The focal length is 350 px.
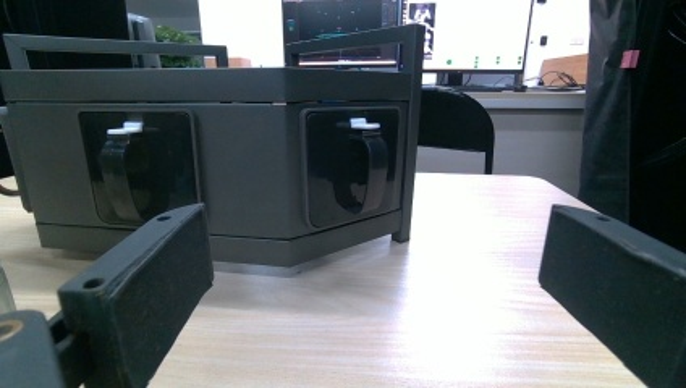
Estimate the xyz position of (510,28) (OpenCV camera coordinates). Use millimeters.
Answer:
(803, -794, 1673)

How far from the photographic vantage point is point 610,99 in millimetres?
1176

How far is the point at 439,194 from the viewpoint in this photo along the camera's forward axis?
1.423 ft

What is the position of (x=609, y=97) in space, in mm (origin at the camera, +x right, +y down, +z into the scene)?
(902, -326, 1182)

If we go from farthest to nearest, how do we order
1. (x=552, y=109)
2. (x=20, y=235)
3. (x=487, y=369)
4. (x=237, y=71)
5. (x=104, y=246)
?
(x=552, y=109) → (x=20, y=235) → (x=104, y=246) → (x=237, y=71) → (x=487, y=369)

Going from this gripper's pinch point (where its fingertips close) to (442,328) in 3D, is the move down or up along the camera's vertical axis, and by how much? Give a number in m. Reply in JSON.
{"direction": "down", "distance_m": 0.063}

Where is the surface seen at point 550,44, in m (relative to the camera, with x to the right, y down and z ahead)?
(2.337, -1.680, 3.919)

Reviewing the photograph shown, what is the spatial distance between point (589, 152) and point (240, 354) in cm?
144.3

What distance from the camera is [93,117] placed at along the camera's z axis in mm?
218

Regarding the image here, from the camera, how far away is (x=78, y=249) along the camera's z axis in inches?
9.90

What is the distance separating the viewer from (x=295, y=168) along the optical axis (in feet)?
0.675

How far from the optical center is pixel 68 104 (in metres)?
0.220

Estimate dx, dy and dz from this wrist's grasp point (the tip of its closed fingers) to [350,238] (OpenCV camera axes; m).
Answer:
(-0.003, 0.024, 0.133)

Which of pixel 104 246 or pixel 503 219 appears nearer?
pixel 104 246

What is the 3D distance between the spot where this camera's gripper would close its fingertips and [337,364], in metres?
0.082

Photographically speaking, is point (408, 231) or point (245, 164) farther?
point (408, 231)

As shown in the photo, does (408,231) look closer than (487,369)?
No

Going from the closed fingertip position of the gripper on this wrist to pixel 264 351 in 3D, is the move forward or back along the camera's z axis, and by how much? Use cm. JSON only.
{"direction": "forward", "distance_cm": 5.1}

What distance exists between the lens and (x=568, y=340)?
0.171 m

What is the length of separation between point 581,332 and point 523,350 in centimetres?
3.8

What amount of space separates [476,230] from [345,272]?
142mm

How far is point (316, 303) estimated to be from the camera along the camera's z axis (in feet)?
0.670

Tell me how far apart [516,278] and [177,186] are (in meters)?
0.225

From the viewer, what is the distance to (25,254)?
27.3 centimetres

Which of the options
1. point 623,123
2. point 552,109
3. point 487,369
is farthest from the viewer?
point 552,109

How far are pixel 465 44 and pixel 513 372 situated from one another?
1.869m

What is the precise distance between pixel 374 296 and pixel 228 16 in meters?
4.359
